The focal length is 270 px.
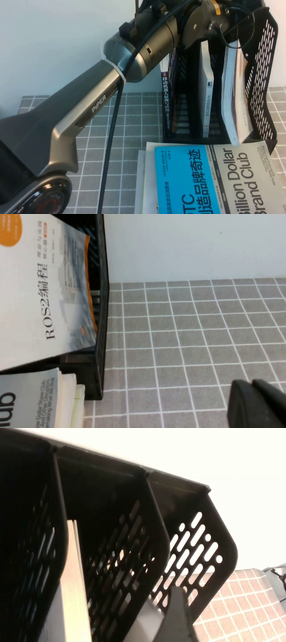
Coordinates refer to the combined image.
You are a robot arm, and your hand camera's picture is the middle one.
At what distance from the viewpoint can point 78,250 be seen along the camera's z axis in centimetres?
43.6

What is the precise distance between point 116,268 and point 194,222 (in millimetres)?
175

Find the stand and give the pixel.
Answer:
(100, 303)

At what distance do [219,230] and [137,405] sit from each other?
362mm

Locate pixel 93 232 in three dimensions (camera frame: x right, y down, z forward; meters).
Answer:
(-0.086, -0.168, 0.481)

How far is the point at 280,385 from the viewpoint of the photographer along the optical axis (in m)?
0.43

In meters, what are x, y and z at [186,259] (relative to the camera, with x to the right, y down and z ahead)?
(0.091, -0.140, 0.565)

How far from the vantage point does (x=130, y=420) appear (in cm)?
38.3

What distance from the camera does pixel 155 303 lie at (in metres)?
0.55

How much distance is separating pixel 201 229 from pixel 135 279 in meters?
0.17

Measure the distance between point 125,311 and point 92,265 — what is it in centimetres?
10.9

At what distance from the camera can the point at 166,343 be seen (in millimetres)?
481

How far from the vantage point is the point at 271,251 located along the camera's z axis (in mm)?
571

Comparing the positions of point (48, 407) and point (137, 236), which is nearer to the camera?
point (48, 407)

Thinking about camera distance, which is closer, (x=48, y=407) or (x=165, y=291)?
(x=48, y=407)

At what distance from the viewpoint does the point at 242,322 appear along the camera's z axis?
523 millimetres

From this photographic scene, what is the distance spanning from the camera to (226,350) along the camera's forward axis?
47.5 cm
